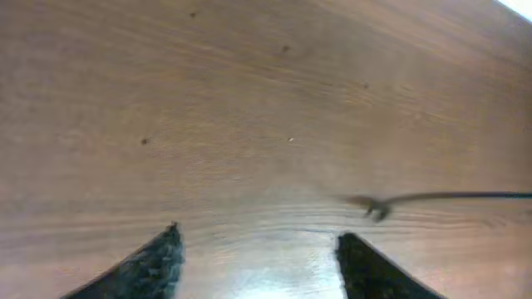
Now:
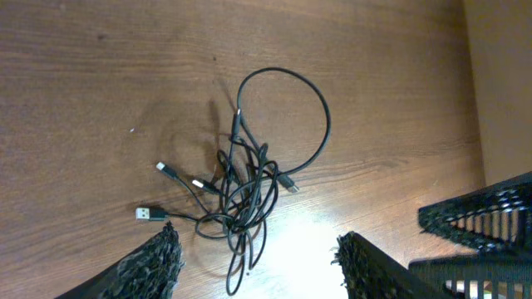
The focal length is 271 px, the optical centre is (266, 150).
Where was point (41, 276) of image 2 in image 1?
[197, 260]
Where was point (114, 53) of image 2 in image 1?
[292, 64]
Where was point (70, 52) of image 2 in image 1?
[261, 57]
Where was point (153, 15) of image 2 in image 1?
[327, 35]
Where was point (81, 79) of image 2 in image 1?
[264, 83]
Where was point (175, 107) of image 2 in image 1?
[328, 125]
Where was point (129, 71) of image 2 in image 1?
[300, 84]
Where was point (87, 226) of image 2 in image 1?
[239, 222]
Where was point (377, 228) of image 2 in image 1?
[467, 288]
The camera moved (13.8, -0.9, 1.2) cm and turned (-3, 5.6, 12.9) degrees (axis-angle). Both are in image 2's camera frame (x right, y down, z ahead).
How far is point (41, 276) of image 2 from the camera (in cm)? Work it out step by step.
Match in image 1: (197, 260)
Lens distortion: small
Corrected for the turn = (197, 260) rotated by (3, -5.6, -12.9) degrees = (195, 262)
Shift in x = 195 - 41 = 154 px
Pixels from centre = 195 - 266 = -71 px
Depth = (focal length * move right - pixels from centre * move ahead) / shift = (271 * 13.8 - (-71) * 1.2) / 154 = (3739.8 - (-85.2)) / 154 = 3825 / 154 = 24.8 cm
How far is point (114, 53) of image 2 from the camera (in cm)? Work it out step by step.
Match in image 1: (292, 64)
Lens distortion: small
Corrected for the turn = (292, 64) rotated by (3, -5.6, -12.9) degrees = (244, 48)
Shift in x = 244 - 114 = 130 px
Pixels from centre = 244 - 266 = -22 px
Depth = (focal length * move right - pixels from centre * move ahead) / shift = (271 * 13.8 - (-22) * 1.2) / 130 = (3739.8 - (-26.4)) / 130 = 3766.2 / 130 = 29.0 cm
